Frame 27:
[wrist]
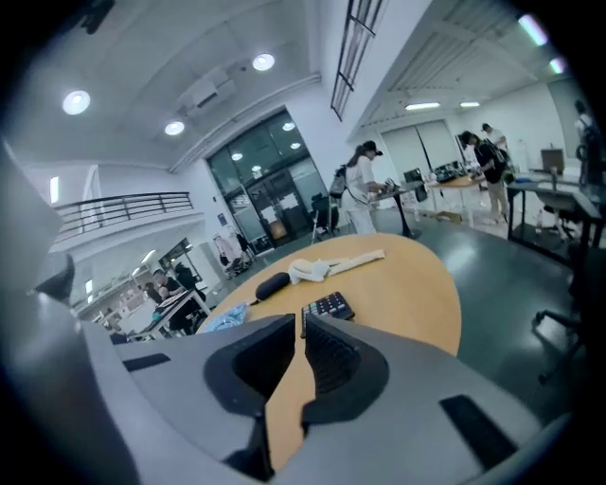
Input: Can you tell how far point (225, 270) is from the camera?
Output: approx. 449cm
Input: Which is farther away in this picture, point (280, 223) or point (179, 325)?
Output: point (280, 223)
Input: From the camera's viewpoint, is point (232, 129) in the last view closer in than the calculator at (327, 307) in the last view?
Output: no
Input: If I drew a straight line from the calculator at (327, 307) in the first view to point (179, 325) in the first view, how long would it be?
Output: approx. 249cm
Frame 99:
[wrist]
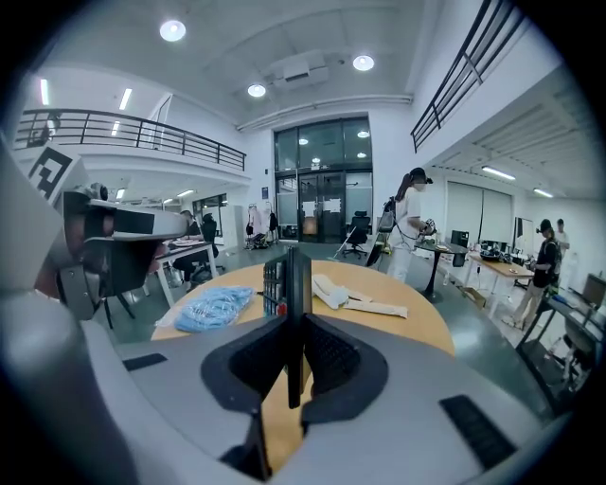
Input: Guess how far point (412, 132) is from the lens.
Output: approx. 290cm
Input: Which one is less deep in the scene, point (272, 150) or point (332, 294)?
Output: point (332, 294)
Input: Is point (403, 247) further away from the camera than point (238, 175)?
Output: no
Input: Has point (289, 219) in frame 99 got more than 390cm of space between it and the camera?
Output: yes
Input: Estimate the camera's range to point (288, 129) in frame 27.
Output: approx. 397cm
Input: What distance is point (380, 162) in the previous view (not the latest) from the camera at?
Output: approx. 380cm
